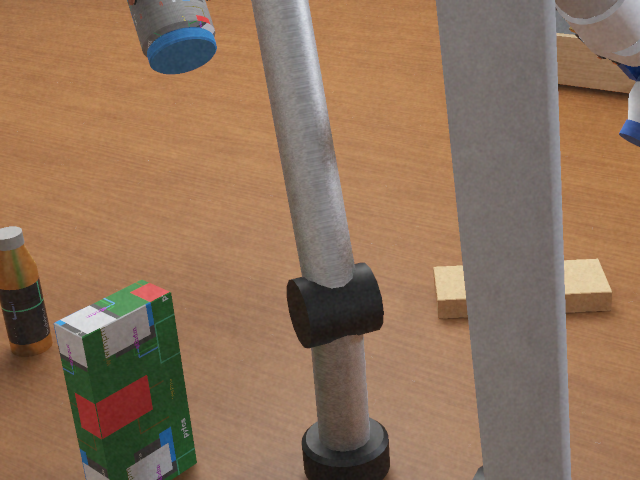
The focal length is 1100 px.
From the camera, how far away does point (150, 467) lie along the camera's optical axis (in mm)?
937

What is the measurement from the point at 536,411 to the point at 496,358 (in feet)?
0.140

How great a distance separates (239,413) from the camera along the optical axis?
3.426 feet

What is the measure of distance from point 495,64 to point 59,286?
932 millimetres

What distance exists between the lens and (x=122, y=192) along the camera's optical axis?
1550 millimetres

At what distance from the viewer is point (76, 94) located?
1.971 meters

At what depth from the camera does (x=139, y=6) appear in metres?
1.201

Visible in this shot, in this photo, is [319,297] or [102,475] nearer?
[319,297]

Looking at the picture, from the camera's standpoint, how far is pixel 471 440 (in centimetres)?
98.0

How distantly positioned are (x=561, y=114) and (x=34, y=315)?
907mm

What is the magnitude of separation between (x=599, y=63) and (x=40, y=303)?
997mm

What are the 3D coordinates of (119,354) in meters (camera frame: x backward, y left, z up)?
(-0.879, 0.160, -0.091)

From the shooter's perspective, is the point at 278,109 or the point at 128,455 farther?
the point at 128,455

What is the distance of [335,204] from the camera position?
857mm

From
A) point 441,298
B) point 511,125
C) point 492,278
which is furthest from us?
point 441,298

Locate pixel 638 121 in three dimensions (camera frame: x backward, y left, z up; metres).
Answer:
(-0.920, -0.266, 0.099)

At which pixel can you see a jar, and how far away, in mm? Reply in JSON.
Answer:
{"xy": [174, 34], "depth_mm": 1180}

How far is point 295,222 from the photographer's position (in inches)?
33.98
